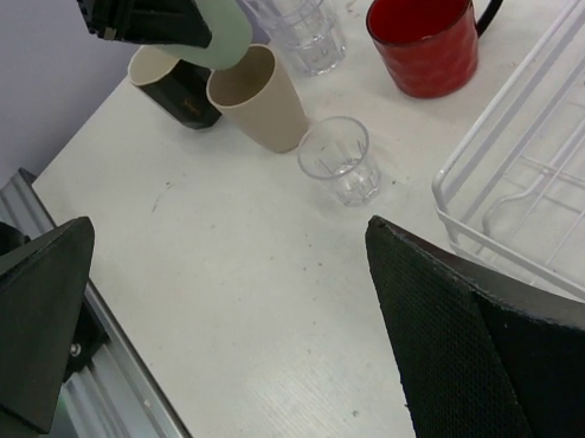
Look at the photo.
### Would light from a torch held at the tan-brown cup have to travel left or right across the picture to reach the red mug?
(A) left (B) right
B

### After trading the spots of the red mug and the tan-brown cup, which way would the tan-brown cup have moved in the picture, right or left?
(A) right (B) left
A

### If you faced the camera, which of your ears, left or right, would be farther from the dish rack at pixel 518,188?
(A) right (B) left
A

